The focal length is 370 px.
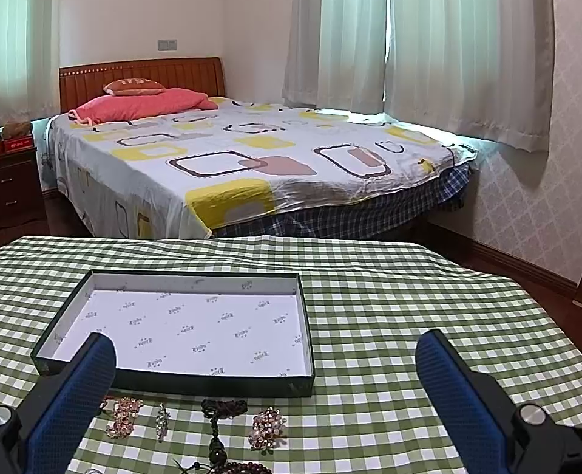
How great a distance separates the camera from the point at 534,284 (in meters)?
1.475

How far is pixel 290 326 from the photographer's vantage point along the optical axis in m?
0.474

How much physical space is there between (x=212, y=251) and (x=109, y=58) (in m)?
2.338

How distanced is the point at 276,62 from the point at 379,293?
7.421 feet

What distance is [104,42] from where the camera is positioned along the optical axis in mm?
2152

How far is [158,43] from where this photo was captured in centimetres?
244.6

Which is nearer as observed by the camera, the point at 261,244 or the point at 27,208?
the point at 261,244

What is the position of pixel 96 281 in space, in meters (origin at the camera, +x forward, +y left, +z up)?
(0.513, 0.296, -0.069)

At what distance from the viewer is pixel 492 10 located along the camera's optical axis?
4.034 feet

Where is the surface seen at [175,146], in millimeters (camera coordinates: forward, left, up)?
(1165, 379, 299)

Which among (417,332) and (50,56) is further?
(50,56)

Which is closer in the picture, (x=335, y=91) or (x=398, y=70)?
(x=398, y=70)

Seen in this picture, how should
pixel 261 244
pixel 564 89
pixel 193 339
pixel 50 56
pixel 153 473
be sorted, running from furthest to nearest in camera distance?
1. pixel 50 56
2. pixel 564 89
3. pixel 261 244
4. pixel 193 339
5. pixel 153 473

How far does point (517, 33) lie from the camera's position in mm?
1170

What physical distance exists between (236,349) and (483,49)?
1.610 meters

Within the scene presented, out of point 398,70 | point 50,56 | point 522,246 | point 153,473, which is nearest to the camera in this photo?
point 153,473

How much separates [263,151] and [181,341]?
81.5cm

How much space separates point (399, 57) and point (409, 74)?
106 millimetres

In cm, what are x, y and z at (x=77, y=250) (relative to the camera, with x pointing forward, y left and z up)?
(61.9, 40.0, -2.7)

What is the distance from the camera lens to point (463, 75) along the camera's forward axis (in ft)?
4.630

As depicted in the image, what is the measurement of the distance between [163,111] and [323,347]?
2050mm

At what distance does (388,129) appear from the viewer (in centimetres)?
166.9

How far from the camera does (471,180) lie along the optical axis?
64.25 inches
